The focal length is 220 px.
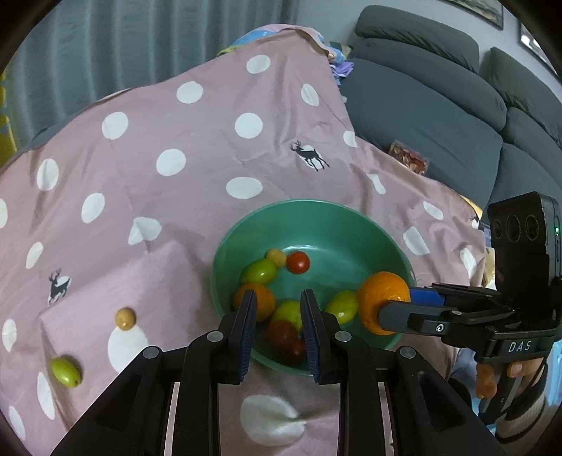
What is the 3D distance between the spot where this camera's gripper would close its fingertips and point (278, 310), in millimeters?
98

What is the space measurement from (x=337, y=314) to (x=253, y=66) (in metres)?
0.600

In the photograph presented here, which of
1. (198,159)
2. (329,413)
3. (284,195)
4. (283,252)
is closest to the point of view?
(329,413)

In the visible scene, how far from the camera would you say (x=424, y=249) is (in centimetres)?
34.0

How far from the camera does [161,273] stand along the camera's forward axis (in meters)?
0.248

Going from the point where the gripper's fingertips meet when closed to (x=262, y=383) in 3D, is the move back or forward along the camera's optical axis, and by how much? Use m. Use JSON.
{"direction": "forward", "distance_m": 0.038}

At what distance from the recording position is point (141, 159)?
38.3 centimetres

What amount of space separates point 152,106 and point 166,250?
38.4cm

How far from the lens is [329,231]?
29.0 cm

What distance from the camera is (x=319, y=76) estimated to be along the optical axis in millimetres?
469

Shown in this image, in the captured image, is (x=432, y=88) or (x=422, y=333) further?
(x=432, y=88)

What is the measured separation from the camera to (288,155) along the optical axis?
1.569ft

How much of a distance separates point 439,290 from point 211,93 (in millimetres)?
583

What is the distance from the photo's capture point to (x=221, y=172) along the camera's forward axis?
1.384 ft

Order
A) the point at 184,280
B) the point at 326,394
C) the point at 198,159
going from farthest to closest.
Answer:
1. the point at 198,159
2. the point at 184,280
3. the point at 326,394

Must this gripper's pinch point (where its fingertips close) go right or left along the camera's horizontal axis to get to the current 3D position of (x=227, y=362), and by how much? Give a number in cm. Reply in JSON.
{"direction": "left", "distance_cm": 1.9}

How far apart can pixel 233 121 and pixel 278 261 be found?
0.377 metres

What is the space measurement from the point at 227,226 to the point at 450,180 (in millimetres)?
609

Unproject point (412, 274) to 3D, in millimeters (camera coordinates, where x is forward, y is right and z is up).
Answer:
(204, 147, -38)

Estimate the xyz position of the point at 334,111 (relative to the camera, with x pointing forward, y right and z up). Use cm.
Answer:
(52.9, 16.0, 36.7)

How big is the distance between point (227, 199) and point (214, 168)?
0.103 m

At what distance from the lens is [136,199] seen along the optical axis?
35.1 cm

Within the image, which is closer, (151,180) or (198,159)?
(151,180)

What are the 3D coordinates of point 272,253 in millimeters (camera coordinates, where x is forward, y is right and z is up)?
(280, -9, -18)

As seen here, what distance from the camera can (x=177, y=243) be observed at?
0.268 meters

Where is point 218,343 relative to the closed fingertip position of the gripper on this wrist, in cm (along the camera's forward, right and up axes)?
(-5.7, -2.3, -0.5)
